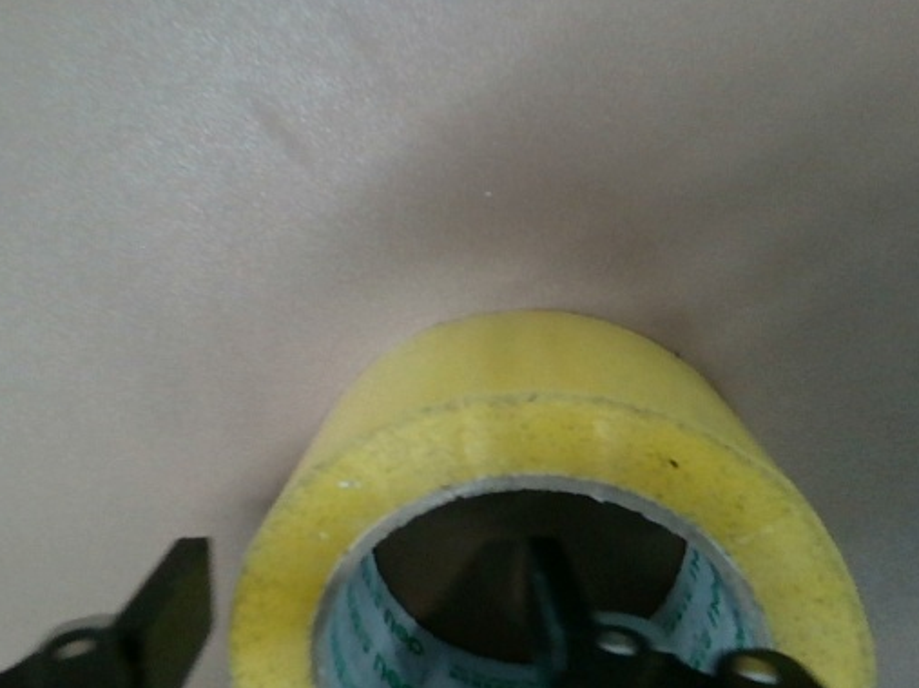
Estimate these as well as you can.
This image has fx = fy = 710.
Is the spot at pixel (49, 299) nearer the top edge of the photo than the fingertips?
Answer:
Yes.
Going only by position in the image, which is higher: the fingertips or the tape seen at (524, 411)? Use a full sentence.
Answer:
In the image, the tape seen at (524, 411) appears higher than the fingertips.
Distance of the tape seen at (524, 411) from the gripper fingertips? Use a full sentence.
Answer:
The tape lies roughly 0.078 meters from the fingertips.
